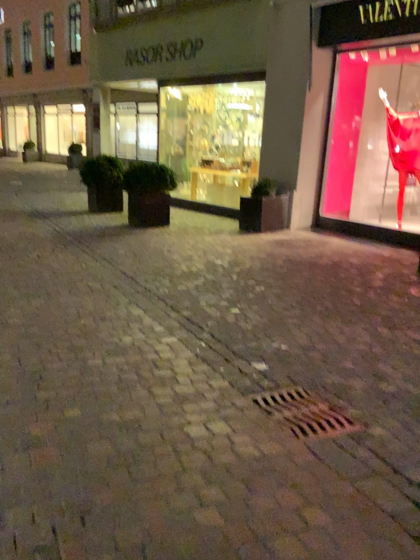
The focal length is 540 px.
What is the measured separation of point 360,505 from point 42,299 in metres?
2.99

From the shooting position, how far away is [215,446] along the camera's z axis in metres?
2.38

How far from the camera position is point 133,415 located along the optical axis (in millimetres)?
2582

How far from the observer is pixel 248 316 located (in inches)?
165

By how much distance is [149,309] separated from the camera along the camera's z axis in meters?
4.21

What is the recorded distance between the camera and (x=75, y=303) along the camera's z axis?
4.18 metres

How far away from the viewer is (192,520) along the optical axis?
1874 millimetres

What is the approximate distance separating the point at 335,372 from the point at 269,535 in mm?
1563

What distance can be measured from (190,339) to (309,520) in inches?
72.9

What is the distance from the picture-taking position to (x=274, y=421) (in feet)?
8.72

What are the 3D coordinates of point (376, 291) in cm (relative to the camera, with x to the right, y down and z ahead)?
(152, 11, 496)

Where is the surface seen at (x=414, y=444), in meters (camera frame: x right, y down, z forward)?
(0.95, 0.77, 2.52)

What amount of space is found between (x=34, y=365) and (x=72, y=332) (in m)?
0.57

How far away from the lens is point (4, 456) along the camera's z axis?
2152 mm

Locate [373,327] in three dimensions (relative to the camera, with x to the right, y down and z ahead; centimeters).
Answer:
(122, 35, 405)

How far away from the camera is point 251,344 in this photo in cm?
363

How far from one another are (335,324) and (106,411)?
82.5 inches

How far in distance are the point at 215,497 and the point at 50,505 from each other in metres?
0.60
